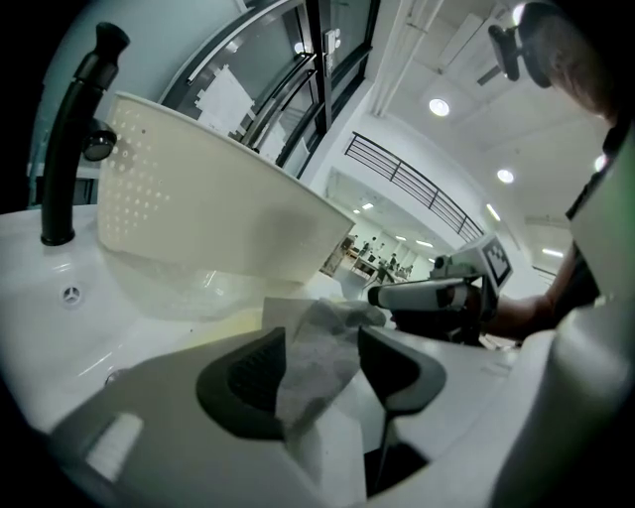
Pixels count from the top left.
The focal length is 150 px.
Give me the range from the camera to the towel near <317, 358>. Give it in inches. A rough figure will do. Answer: ~5 in.
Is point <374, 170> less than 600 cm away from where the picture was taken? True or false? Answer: True.
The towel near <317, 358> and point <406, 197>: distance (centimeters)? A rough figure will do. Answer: ~497 cm.
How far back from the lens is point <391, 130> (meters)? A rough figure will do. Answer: ~3.71 m.
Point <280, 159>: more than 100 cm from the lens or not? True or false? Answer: True.
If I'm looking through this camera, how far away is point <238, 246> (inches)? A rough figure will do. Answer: ~6 in.
